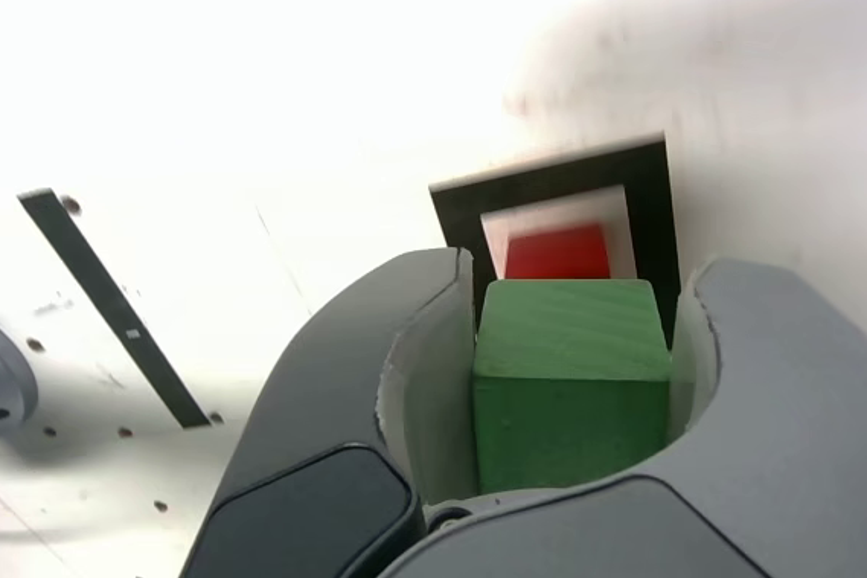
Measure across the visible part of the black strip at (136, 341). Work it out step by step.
Actual size ≈ 14.8 cm
Edge pixels: (34, 193), (195, 426)
Size in pixels = √((195 - 34)² + (426 - 193)²) = 283 px
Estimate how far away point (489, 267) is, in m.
0.271
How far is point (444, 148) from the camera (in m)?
0.243
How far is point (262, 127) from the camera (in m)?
0.246
